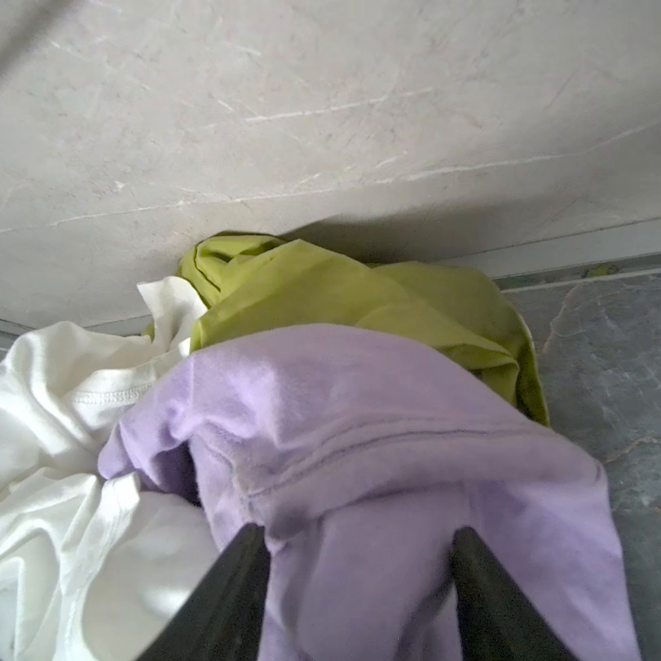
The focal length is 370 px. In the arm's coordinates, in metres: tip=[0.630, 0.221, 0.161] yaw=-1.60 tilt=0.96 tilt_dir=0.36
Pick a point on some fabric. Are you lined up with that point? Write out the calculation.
Fabric: at (269, 283)
Going straight down, the gripper lands at: (355, 541)
Gap right in the image ≈ -0.074 m
Gap up in the image ≈ 0.108 m
Image right, in the arm's axes = (cos(yaw), sin(yaw)) = (cos(-1.60), sin(-1.60)) = (-0.029, -1.000)
Image up, in the arm's axes = (-sin(yaw), cos(yaw)) = (1.000, -0.029)
Move = gap right × image right + gap up × image up = -0.074 × (-0.029, -1.000) + 0.108 × (1.000, -0.029) = (0.110, 0.071) m
New position = tip + move = (0.630, 0.221) + (0.110, 0.071) = (0.740, 0.292) m
Length of the move = √(0.110² + 0.071²) = 0.131 m
Lined up (within 0.02 m)? 0.131 ≥ 0.02, so no
